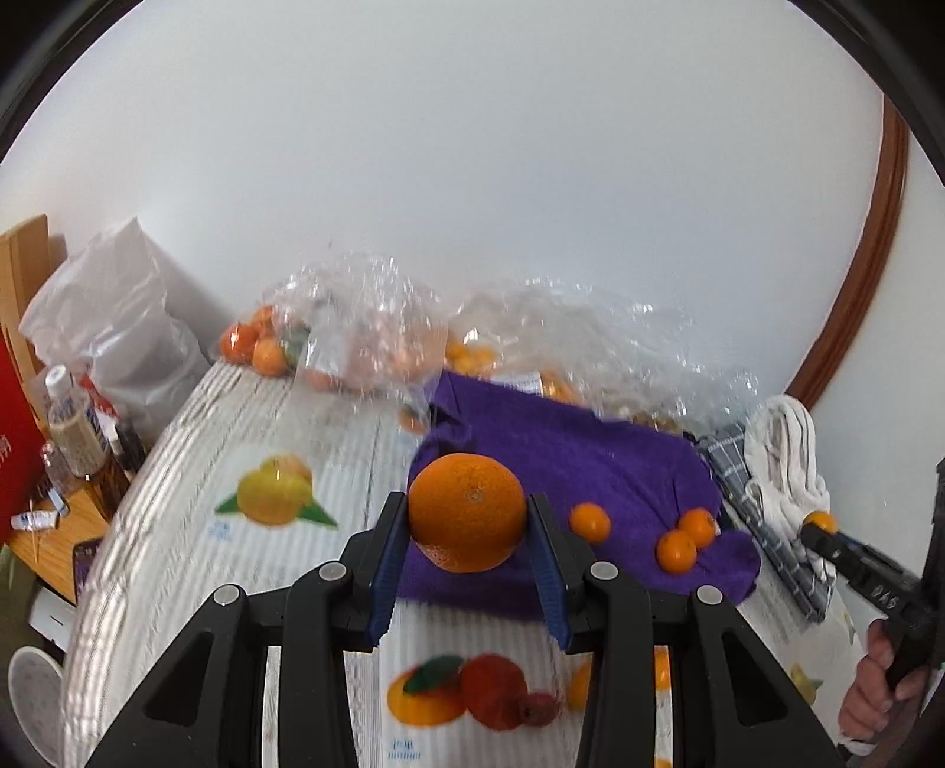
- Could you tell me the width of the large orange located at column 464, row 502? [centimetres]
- 3.6 cm
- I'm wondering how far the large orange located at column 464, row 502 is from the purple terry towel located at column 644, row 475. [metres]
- 0.332 m
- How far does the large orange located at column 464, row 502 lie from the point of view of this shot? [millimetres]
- 105 mm
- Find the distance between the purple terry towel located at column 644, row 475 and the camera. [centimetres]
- 36.9 cm
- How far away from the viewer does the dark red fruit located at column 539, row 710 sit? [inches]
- 5.8 in
